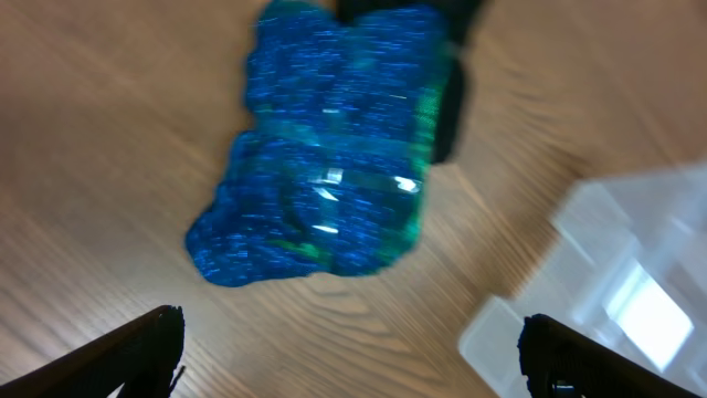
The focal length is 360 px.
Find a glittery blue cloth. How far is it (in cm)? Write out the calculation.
Position in the image: (313, 211)
Opposite edges: (294, 276), (341, 26)
Apparent span = √((341 − 294)² + (276 − 26)²) = 254 px
Actual span ≈ 21.7 cm
Distance from the camera = focal length × actual span ÷ apparent span = 360 × 21.7 ÷ 254 = 30.8 cm
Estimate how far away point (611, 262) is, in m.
0.401
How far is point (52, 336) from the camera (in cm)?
27.8
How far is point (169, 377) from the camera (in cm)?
8.9
